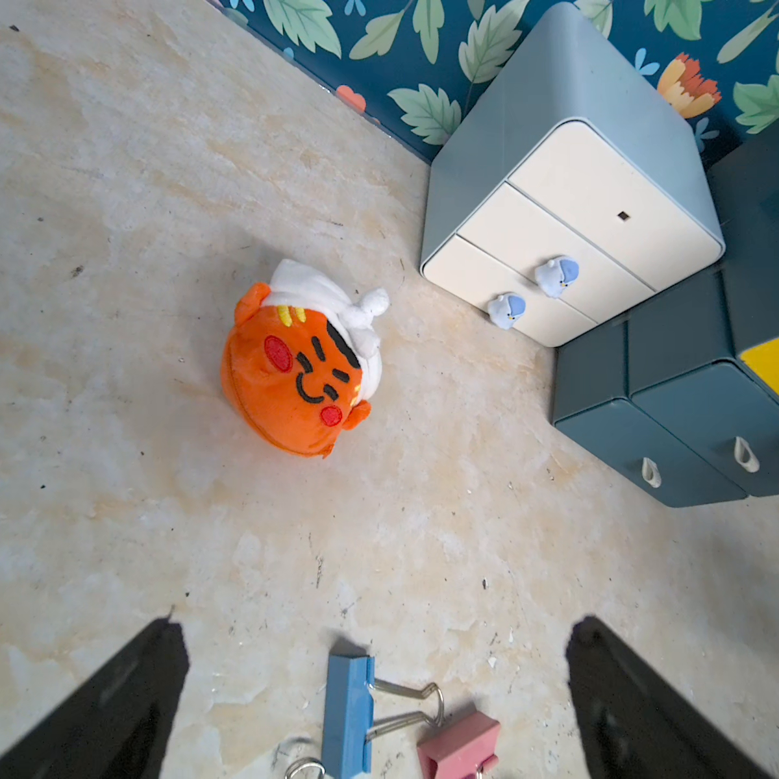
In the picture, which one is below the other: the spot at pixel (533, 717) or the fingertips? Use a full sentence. In the picture, the spot at pixel (533, 717) is below the fingertips.
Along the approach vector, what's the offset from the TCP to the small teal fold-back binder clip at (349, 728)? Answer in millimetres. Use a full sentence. The small teal fold-back binder clip at (349, 728) lies ahead of the gripper tips, along the gripper axis, by 68 millimetres.
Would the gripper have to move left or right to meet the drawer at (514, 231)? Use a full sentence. The side of the gripper that the drawer at (514, 231) is on is the right.
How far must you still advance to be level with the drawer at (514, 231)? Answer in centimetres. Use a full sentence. The approach depth from the fingertips to the drawer at (514, 231) is about 28.5 centimetres.
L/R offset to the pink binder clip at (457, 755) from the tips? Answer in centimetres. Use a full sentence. Lining my fingers up with the pink binder clip at (457, 755) takes a sideways move of 4.3 centimetres to the right.
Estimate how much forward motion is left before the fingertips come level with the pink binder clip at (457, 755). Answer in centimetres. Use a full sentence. Along the tool axis, the pink binder clip at (457, 755) sits beyond the tool tip by 7.4 centimetres.
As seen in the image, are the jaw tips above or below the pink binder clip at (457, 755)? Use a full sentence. The jaw tips appear above the pink binder clip at (457, 755) in the image.
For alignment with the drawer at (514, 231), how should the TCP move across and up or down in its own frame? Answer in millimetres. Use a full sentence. The alignment correction needed for the drawer at (514, 231) in gripper coordinates is 99 millimetres to the right and 41 millimetres up.
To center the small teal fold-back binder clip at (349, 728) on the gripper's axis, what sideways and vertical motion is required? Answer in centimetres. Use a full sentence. The in-plane displacement from the gripper axis to the small teal fold-back binder clip at (349, 728) amounts to 1.8 centimetres to the left and 16.5 centimetres down.
